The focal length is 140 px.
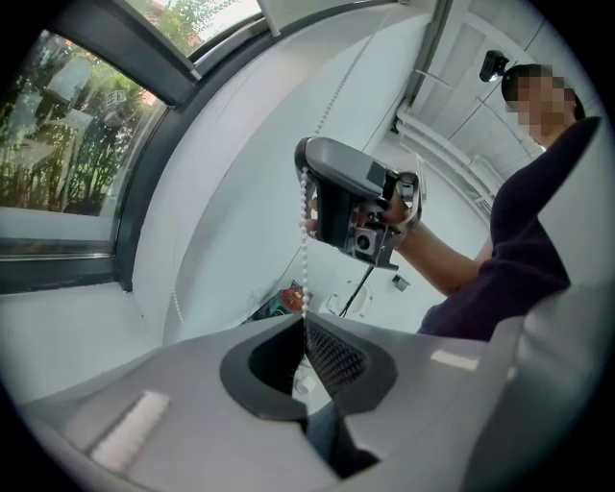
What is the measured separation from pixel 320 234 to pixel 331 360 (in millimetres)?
127

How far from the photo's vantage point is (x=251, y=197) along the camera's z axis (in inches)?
11.54

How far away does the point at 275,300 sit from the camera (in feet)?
3.853

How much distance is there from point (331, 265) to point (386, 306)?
917 mm

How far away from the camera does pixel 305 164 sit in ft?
0.331

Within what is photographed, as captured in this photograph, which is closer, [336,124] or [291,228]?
[336,124]

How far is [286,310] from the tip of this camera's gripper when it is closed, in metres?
1.141

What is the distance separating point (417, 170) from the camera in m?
0.121

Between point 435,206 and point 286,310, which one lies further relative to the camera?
point 435,206

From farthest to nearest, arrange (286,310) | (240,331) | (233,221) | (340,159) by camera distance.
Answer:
1. (286,310)
2. (233,221)
3. (340,159)
4. (240,331)

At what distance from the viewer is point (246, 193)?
0.273 m

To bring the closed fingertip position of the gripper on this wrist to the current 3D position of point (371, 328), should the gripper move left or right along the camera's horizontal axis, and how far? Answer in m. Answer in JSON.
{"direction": "right", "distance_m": 0.032}

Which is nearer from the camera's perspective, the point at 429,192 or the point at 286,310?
the point at 286,310

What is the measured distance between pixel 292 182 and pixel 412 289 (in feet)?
6.312

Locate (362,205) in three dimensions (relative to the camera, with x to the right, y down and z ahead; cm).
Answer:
(7.1, -4.6, 16.6)

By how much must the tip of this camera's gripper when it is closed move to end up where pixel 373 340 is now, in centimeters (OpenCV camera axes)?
(2.7, -0.4, -4.8)

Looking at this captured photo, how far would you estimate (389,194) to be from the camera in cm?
14.1

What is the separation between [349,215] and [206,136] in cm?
32.2

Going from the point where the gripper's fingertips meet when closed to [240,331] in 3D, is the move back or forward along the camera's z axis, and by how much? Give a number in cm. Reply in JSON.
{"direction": "back", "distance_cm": 3.5}

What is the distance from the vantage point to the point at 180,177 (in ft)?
0.784

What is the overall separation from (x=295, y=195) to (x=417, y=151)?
82.21 inches

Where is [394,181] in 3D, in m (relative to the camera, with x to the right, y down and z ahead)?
(0.097, -0.067, 0.134)

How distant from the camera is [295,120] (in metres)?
0.239

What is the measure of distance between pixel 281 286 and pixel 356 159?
1514 millimetres

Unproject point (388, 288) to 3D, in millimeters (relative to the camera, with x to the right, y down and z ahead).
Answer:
(1020, 552, 1568)

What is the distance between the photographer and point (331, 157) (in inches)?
3.72

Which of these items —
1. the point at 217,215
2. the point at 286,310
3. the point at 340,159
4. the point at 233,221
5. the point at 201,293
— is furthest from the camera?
the point at 286,310
